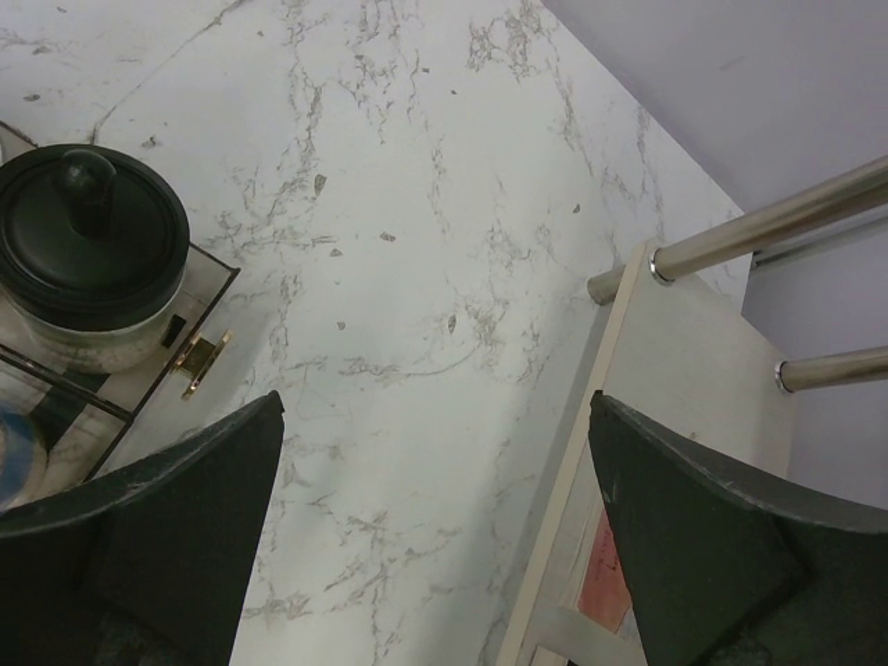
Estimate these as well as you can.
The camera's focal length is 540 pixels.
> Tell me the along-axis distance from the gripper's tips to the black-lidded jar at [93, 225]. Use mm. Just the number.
56
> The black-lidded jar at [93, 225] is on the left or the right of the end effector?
left
